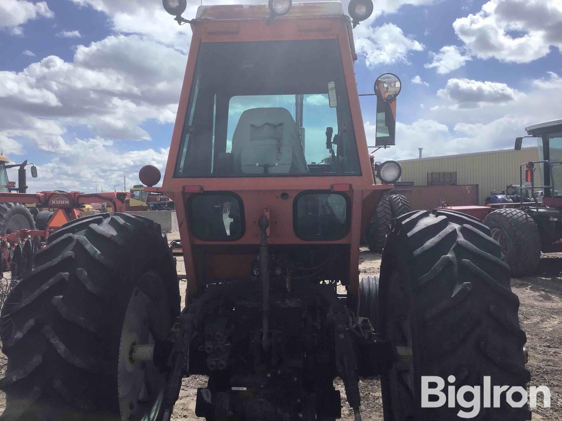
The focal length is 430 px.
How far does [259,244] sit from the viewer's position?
9.32 ft

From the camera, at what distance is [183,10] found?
110 inches

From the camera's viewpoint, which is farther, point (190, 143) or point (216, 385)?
point (190, 143)

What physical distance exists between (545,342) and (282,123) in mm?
4154

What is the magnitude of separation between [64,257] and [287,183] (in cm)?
125

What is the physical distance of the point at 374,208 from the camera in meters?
2.83

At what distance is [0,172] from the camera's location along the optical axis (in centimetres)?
1451

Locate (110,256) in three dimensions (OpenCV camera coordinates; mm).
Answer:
(-905, 247, 2309)

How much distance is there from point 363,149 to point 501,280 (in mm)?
1109

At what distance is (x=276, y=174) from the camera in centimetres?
264

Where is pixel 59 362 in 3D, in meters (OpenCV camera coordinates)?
(-1.01, 0.70, 1.98)

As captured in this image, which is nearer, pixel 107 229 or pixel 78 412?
pixel 78 412

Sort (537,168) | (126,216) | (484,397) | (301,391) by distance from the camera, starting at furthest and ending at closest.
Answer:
(537,168), (126,216), (301,391), (484,397)

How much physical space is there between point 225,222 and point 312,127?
0.94 meters

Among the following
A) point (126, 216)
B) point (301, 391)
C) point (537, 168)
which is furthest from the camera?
point (537, 168)

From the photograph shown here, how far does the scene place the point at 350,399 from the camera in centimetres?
206

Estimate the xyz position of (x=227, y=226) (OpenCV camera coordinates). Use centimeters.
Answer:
(-37, 11, 294)

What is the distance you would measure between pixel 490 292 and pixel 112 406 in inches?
74.8

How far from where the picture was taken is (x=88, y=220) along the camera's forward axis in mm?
2590

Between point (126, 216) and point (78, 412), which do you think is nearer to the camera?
point (78, 412)

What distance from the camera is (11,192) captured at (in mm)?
15102

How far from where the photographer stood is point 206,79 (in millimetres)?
3049

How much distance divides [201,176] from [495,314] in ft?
5.79
